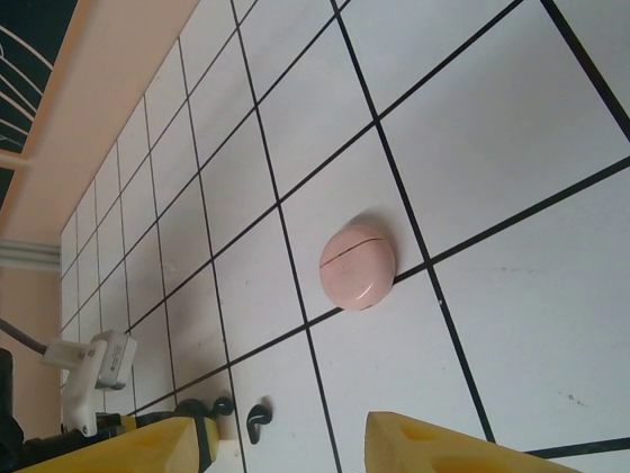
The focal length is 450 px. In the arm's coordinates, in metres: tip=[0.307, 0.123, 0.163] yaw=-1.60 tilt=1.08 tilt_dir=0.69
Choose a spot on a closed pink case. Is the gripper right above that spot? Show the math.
Closed pink case: pixel (358, 267)
Going straight down, the gripper lands at: (562, 410)
Offset right in the image ≈ -0.082 m
Offset up in the image ≈ 0.077 m
Image right, in the arm's axes = (cos(yaw), sin(yaw)) = (cos(-1.60), sin(-1.60)) = (-0.029, -1.000)
Image up, in the arm's axes = (-sin(yaw), cos(yaw)) = (1.000, -0.029)
Move = offset right * image right + offset up * image up = -0.082 * (-0.029, -1.000) + 0.077 * (1.000, -0.029) = (0.079, 0.080) m
Goal = tip + move = (0.307, 0.123) + (0.079, 0.080) = (0.386, 0.203) m
Distance to move = sqrt(0.079^2 + 0.080^2) = 0.112 m
Lined up (within 0.02 m)? 0.112 >= 0.02, so no
